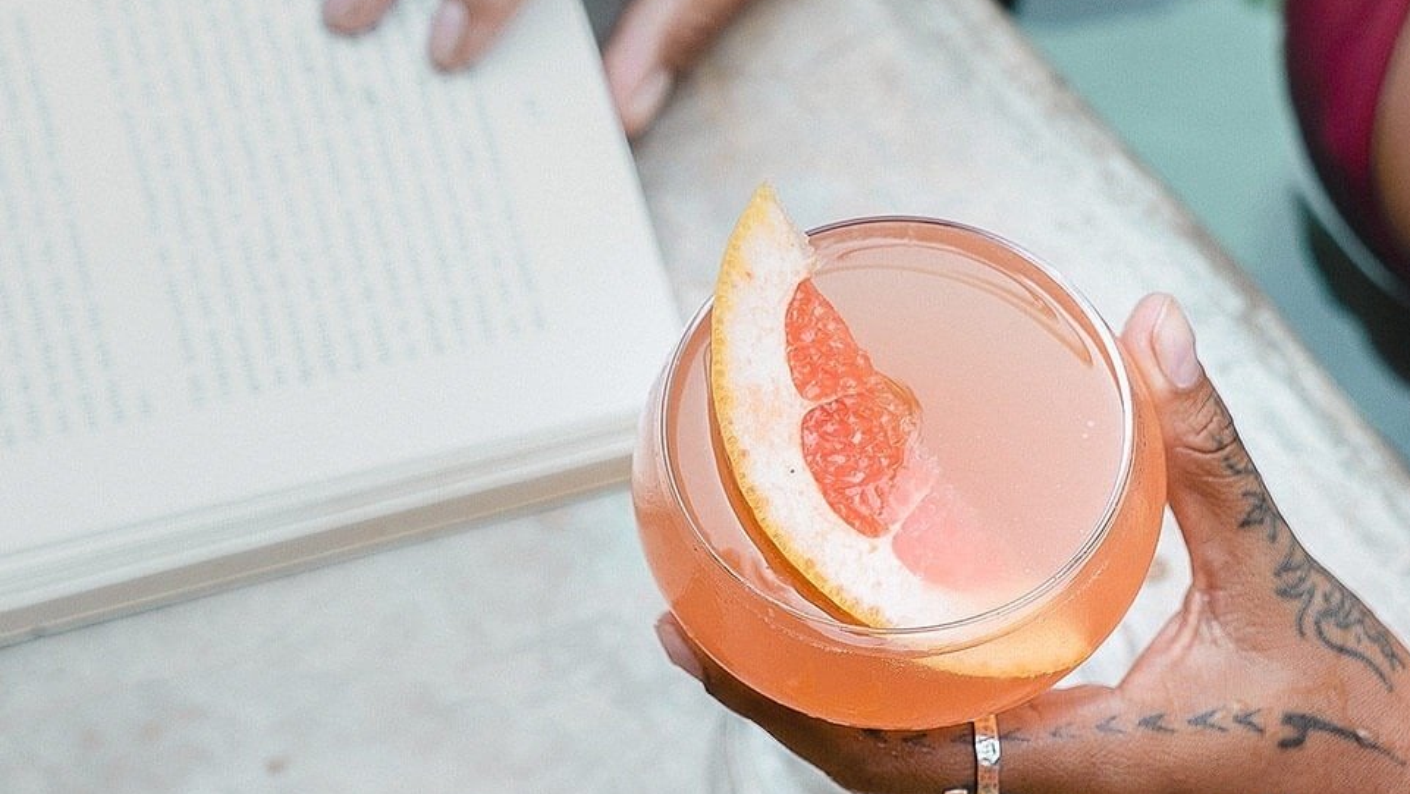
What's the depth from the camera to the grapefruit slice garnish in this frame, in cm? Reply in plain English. I'd estimate 47.2 cm.
